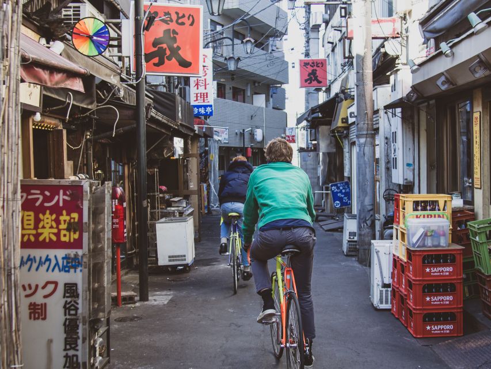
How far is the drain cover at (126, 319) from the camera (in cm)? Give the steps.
Endpoints: (114, 320), (141, 317)
True span ≈ 36.9 cm
Apparent span = √((141 - 114)² + (320 - 317)²) = 27 px
Focal length ≈ 530 px
Depth = focal length × true span / apparent span = 530 × 36.9 / 27 = 724.3 cm
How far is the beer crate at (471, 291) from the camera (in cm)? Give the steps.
Endpoints: (465, 281), (465, 299)
True span ≈ 24.5 cm
Apparent span = 299 - 281 = 18 px
Depth = focal length × true span / apparent span = 530 × 24.5 / 18 = 721.4 cm
